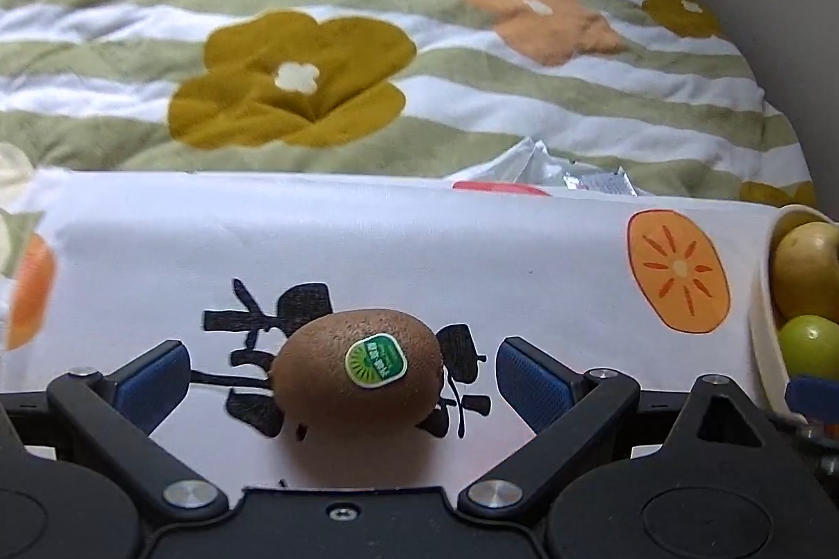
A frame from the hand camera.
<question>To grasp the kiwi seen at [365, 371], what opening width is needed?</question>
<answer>Side to side, the width of the kiwi seen at [365, 371] is about 6.5 centimetres.</answer>
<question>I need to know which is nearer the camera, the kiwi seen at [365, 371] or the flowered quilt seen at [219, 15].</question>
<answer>Comparing how far the kiwi seen at [365, 371] and the flowered quilt seen at [219, 15] are from the camera, the nearer is the kiwi.</answer>
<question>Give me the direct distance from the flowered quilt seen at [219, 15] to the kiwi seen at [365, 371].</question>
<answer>The segment joining the flowered quilt seen at [219, 15] and the kiwi seen at [365, 371] has a length of 58.9 centimetres.</answer>
